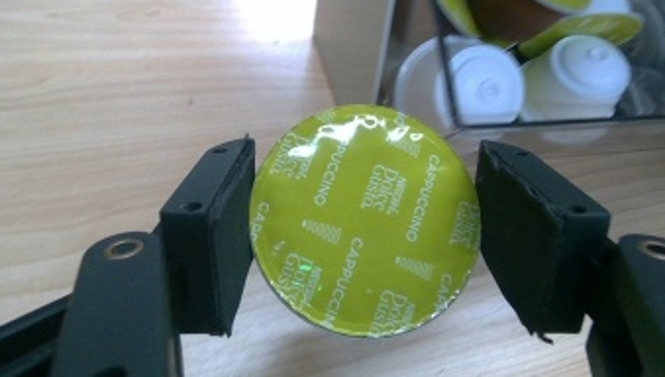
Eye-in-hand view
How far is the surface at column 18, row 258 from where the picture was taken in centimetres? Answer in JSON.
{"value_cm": 17.2}

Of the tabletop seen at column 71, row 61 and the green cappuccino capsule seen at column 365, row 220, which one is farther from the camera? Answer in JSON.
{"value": "tabletop"}

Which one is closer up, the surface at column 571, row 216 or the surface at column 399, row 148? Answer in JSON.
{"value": "surface at column 571, row 216"}

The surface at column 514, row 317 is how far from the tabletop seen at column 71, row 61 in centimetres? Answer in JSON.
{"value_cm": 26.9}

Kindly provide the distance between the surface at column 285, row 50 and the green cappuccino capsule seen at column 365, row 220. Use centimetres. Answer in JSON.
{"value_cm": 21.9}

